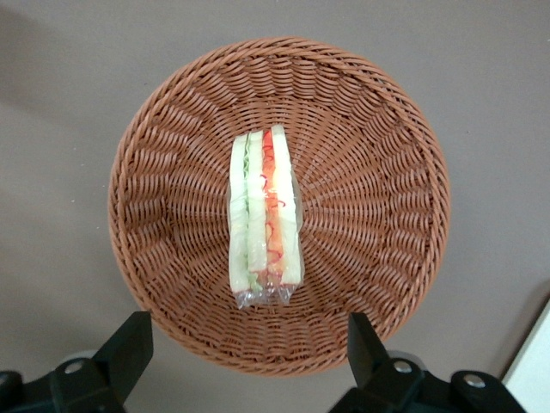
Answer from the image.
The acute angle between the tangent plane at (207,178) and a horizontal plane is 6°.
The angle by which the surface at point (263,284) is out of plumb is 81°.
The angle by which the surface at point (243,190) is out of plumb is 47°.
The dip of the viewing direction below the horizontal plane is 84°.
